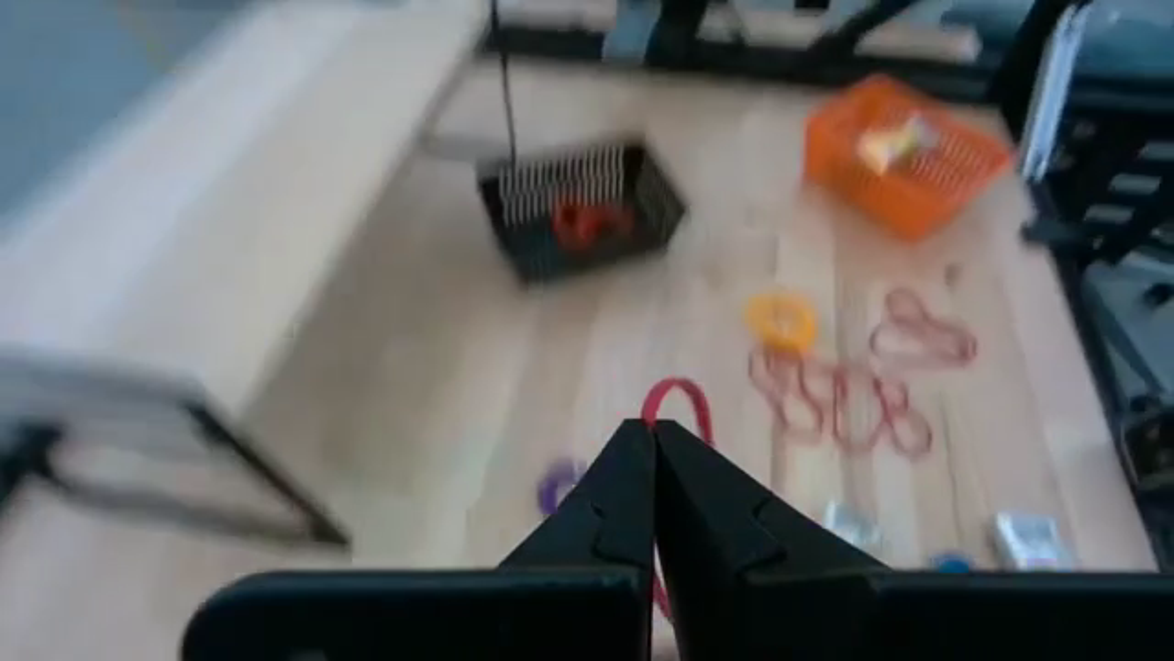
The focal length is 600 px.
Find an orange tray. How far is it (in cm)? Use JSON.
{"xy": [914, 195], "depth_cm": 49.6}
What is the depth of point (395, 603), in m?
0.036
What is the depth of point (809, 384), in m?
0.441
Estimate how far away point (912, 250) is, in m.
0.525
